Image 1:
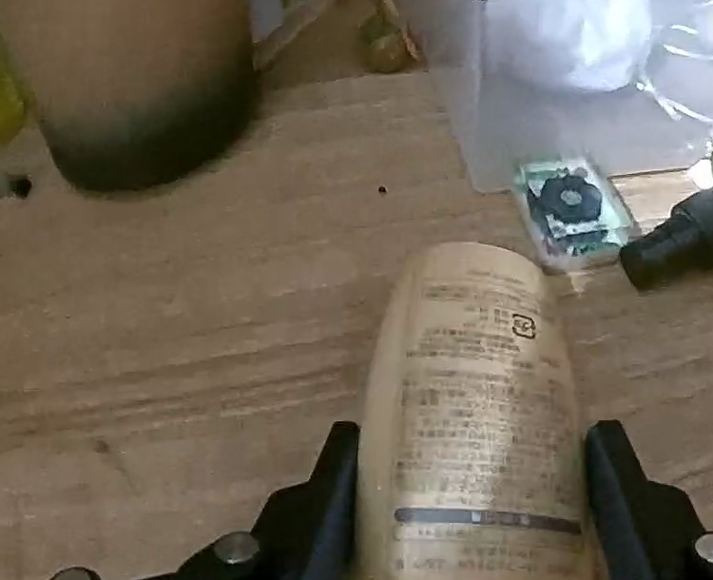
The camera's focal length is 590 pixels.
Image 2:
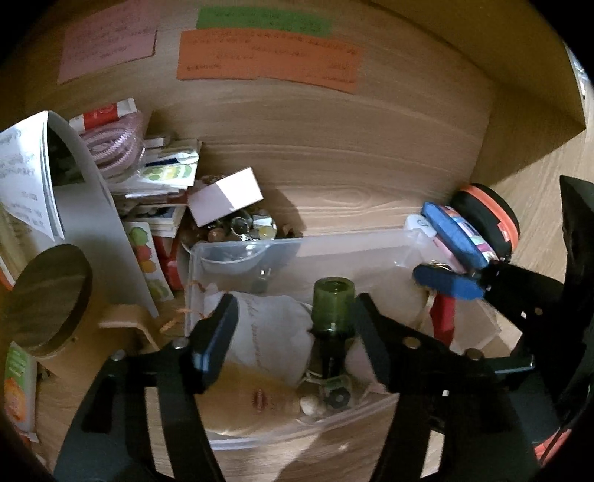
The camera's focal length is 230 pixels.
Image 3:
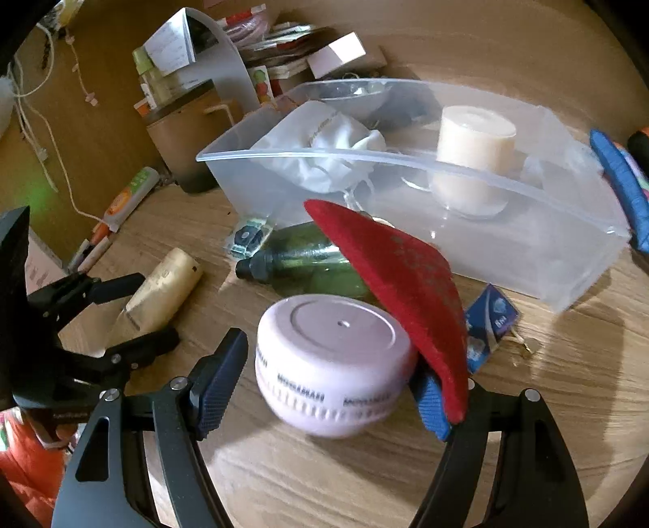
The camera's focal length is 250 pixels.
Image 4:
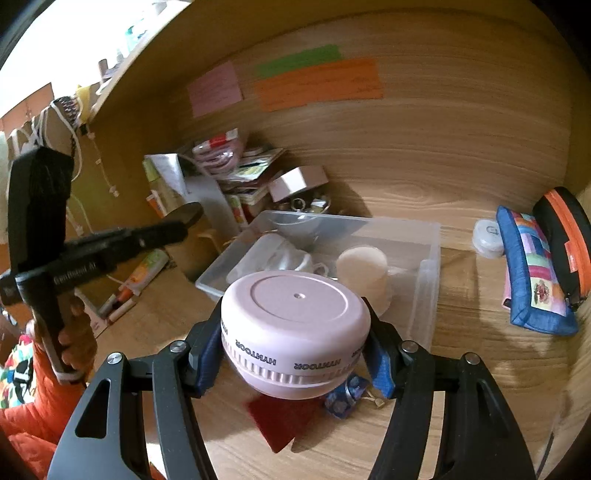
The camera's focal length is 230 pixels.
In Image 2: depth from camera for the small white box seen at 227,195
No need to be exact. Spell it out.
Twenty-one centimetres
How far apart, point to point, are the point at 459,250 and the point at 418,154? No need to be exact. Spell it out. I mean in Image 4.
Sixteen centimetres
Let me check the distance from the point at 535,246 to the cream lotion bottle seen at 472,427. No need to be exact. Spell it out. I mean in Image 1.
Eight centimetres
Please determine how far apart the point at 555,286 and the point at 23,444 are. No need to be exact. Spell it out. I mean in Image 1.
Sixteen centimetres
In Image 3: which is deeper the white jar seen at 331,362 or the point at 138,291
The point at 138,291
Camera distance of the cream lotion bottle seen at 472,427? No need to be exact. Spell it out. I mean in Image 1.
Ten centimetres
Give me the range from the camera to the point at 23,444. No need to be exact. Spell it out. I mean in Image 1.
Fourteen centimetres
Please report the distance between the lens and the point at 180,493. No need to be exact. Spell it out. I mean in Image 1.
Thirteen centimetres
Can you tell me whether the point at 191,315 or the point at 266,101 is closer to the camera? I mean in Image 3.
The point at 191,315
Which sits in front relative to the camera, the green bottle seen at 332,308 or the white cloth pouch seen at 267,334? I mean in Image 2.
The white cloth pouch
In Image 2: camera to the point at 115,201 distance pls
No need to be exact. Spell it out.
Thirteen centimetres
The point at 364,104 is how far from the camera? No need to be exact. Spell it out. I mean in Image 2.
Twenty-four centimetres
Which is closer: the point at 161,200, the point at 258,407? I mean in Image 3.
The point at 258,407
